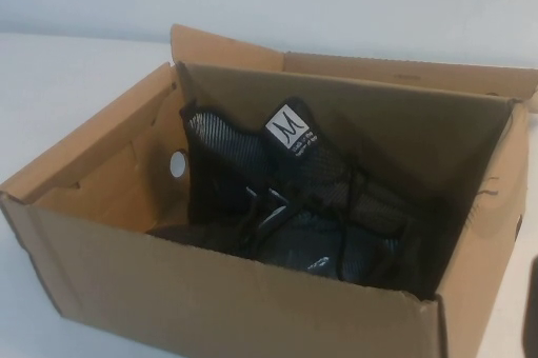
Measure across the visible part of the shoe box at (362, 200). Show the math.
Physical span ≈ 34.3 cm
Edge pixels: (97, 113), (510, 250)
Span in pixels = √((510 − 97)² + (250 − 113)²) = 435 px
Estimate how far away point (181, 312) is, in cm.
42.7
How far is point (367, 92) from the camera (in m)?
0.515
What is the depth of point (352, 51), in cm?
83.7
